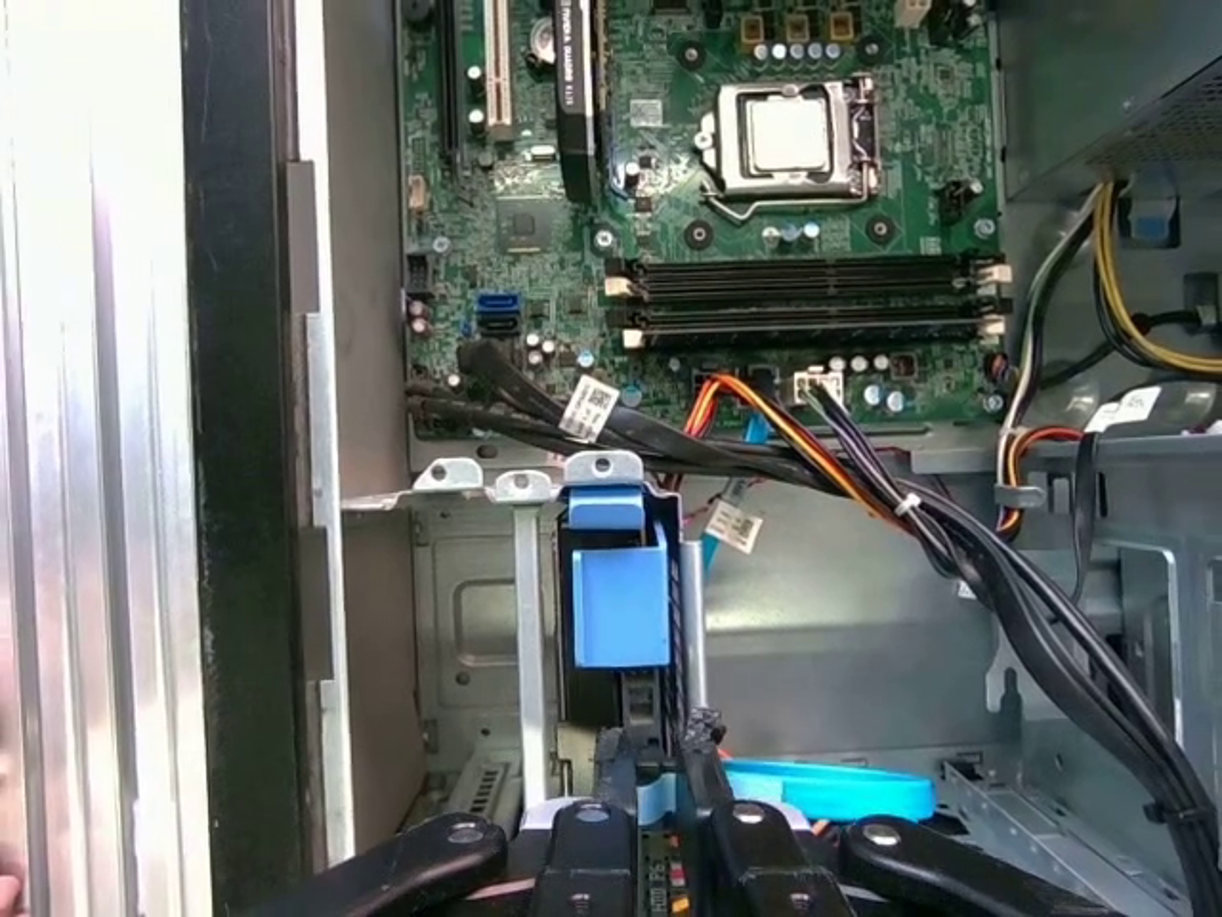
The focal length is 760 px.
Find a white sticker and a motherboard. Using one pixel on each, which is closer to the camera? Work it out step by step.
White sticker: at (592, 402), depth ≈ 23.6 cm
Motherboard: at (663, 191), depth ≈ 30.8 cm
Compare the depths: 23.6 < 30.8
Closer to the camera: white sticker
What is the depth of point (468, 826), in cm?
10.8
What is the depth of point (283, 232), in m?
0.151
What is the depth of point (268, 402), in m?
0.149
